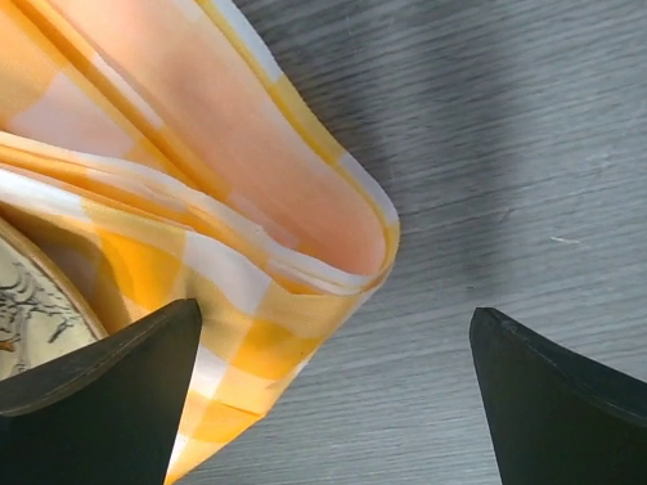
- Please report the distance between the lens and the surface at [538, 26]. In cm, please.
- Around 13 centimetres.
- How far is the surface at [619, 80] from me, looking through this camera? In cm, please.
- Roughly 13 centimetres.
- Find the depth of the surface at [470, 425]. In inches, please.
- About 7 inches from the camera.
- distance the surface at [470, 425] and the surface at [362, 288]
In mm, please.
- ~88 millimetres
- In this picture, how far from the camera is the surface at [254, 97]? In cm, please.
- It's roughly 14 centimetres from the lens.
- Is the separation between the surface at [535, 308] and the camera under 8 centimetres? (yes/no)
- No.
